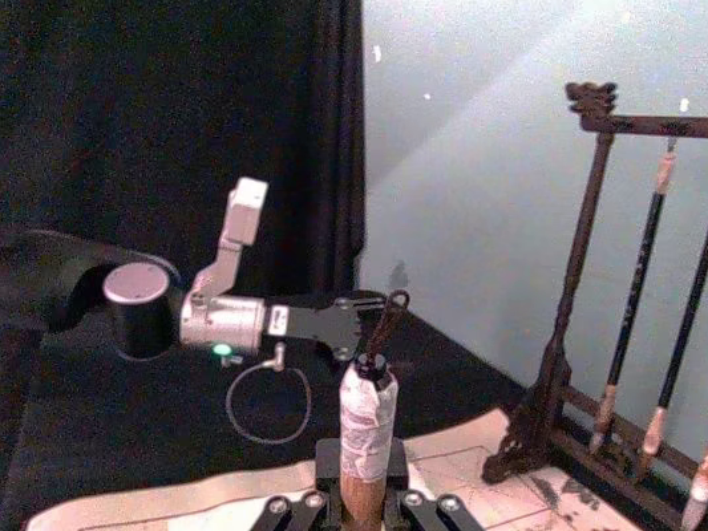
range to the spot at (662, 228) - 0.530m
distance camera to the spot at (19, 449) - 0.503m
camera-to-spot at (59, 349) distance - 0.716m
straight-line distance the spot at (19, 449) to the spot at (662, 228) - 0.681m
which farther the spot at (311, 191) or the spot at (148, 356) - the spot at (311, 191)
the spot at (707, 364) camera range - 0.497m
